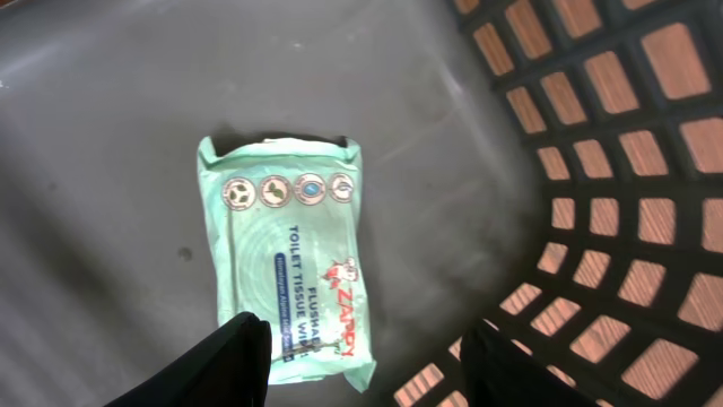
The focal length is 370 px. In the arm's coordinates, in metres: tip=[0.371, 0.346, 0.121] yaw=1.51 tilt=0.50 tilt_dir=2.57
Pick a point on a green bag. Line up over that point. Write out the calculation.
Green bag: at (282, 185)
Going straight down, the gripper lands at: (319, 277)
Error right in the picture ~ -0.015 m
Error up in the picture ~ 0.039 m
Picture right, in the arm's axes = (cos(yaw), sin(yaw)) = (cos(1.51), sin(1.51)) = (0.061, 0.998)
Picture up, in the arm's axes = (-sin(yaw), cos(yaw)) = (-0.998, 0.061)
Move = error right * picture right + error up * picture up = -0.015 * (0.061, 0.998) + 0.039 * (-0.998, 0.061) = (-0.040, -0.013) m
Target = tip + move = (0.371, 0.346) + (-0.040, -0.013) = (0.331, 0.333) m
Length of the move = sqrt((-0.040)**2 + (-0.013)**2) = 0.042 m
Lined up before moving (within 0.02 m)? 0.042 >= 0.02, so no
